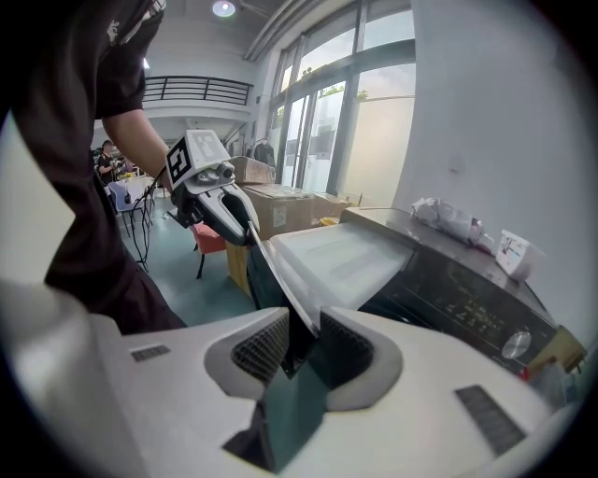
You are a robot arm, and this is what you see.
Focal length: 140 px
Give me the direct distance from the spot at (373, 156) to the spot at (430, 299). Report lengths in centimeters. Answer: 157.5
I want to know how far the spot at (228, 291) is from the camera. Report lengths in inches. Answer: 39.0
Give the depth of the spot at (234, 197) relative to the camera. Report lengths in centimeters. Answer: 23.1
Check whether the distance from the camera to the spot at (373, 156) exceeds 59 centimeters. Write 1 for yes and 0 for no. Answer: 1
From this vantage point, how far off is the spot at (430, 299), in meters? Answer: 0.205
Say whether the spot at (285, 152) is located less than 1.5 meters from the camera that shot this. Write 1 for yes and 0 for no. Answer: 0
